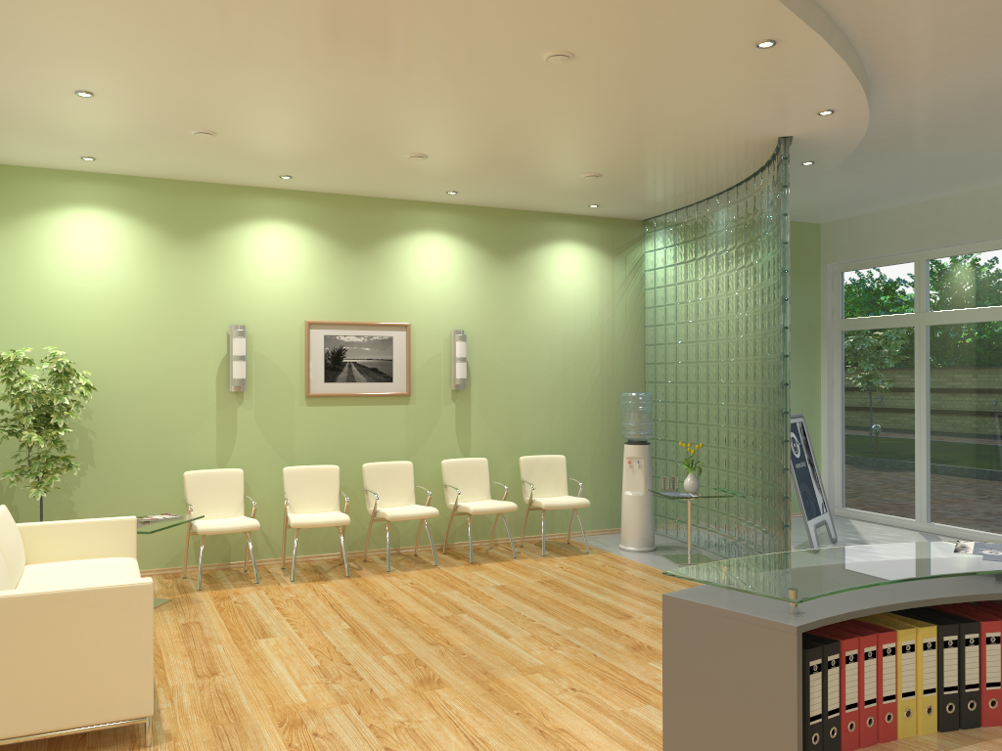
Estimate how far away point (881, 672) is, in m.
2.31
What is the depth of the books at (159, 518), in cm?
641.9
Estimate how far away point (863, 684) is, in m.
2.28
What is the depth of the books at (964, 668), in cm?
241.6
